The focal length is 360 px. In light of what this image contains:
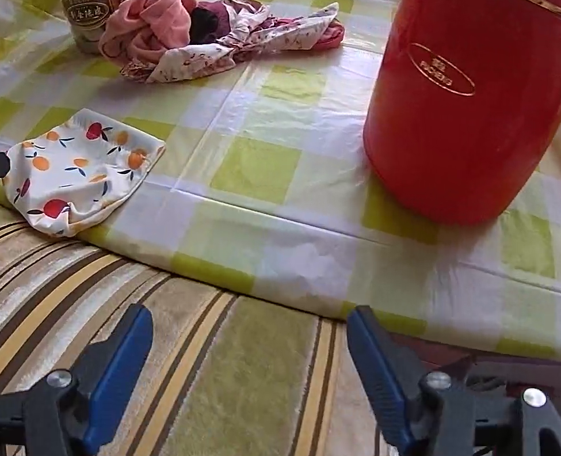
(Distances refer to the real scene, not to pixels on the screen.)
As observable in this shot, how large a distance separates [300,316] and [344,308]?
2.7 cm

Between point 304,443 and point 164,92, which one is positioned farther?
point 164,92

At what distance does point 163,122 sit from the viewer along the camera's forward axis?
11.58 inches

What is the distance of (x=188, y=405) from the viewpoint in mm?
140

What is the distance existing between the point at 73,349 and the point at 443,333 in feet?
0.706

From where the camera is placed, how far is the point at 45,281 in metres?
0.180

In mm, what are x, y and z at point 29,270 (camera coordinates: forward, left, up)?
(183, 158, -29)

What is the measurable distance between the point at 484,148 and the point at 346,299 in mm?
122

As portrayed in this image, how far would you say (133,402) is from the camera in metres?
0.134

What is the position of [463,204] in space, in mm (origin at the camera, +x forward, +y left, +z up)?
(214, -122, 15)

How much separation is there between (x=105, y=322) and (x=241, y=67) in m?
0.278

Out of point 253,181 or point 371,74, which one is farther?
point 371,74

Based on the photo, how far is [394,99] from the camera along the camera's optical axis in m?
0.201

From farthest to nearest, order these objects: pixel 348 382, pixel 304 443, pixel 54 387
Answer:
pixel 348 382 → pixel 304 443 → pixel 54 387

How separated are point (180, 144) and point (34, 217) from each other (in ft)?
0.436

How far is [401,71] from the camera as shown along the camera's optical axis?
183mm

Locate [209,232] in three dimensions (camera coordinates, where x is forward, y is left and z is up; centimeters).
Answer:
(23.7, 4.8, -0.3)

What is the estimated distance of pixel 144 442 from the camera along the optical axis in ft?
0.397

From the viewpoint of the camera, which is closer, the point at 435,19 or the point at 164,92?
the point at 435,19

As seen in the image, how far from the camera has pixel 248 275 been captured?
0.222m

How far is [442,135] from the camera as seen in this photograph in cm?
18.1

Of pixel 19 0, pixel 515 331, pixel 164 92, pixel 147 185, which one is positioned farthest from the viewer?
pixel 19 0

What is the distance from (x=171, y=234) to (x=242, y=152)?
8.7cm
